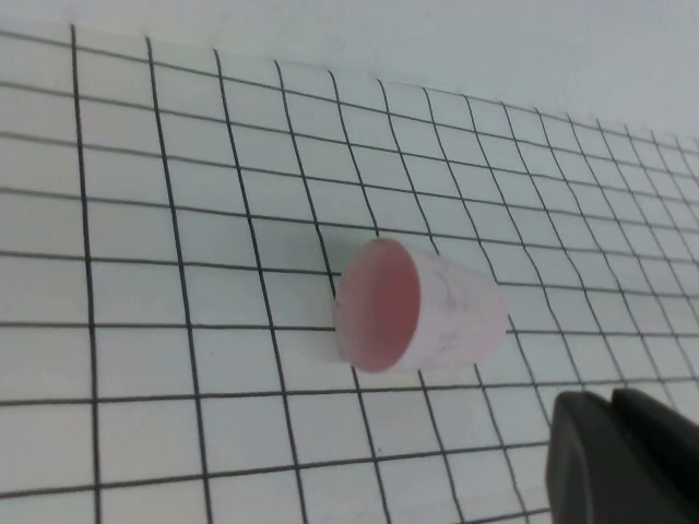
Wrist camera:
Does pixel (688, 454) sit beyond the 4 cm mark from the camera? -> yes
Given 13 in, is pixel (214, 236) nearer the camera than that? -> no
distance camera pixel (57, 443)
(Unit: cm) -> It's roughly 32.3 cm from the lens.
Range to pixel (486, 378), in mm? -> Around 506 mm.
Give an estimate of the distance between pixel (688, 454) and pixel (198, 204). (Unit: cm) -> Looks like 40.4 cm.
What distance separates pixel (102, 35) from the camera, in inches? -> Its depth is about 18.7 in.
